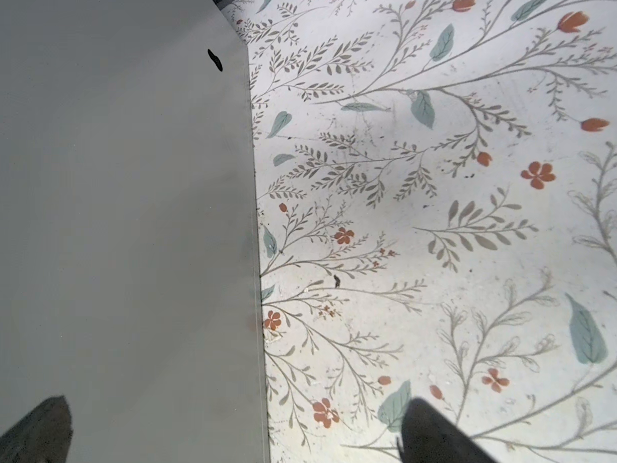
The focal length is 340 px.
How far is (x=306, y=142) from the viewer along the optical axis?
330mm

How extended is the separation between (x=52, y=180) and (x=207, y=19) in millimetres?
250

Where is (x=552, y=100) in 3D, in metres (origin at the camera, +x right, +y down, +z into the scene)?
(0.157, -0.082, 0.265)

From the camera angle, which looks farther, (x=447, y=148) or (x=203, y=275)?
(x=447, y=148)

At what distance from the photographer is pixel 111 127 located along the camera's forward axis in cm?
17.6

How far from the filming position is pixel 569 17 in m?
0.275

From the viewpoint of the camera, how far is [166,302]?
0.633 ft

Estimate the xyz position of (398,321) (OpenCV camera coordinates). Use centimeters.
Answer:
(5.9, 5.9, 26.1)

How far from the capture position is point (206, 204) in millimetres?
252

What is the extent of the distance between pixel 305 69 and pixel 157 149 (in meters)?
0.202

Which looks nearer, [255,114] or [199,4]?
[199,4]

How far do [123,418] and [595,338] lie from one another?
0.831 ft

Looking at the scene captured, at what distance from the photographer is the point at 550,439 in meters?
0.219

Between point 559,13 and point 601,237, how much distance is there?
0.499 ft

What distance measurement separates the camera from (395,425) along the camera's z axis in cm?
24.4

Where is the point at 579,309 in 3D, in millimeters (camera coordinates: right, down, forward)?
(148, 41, 231)

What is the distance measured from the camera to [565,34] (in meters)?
0.273

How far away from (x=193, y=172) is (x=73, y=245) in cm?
11.6

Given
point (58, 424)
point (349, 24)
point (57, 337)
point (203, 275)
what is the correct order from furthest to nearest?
1. point (349, 24)
2. point (203, 275)
3. point (57, 337)
4. point (58, 424)

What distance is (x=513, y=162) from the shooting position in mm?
262

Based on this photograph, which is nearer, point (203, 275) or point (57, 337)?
point (57, 337)

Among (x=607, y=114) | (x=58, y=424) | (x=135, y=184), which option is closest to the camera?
(x=58, y=424)

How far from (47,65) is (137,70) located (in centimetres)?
6.8
